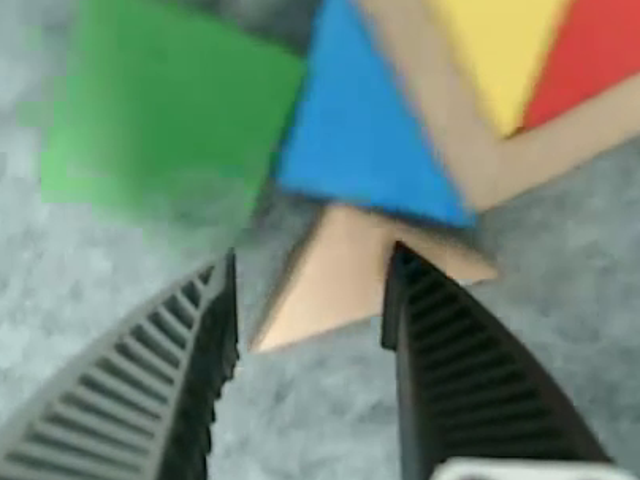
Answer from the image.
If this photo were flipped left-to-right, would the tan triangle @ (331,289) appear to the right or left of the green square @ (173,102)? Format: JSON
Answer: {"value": "left"}
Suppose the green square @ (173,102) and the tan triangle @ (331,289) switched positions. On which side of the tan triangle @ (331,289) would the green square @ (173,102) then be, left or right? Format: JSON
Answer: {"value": "right"}
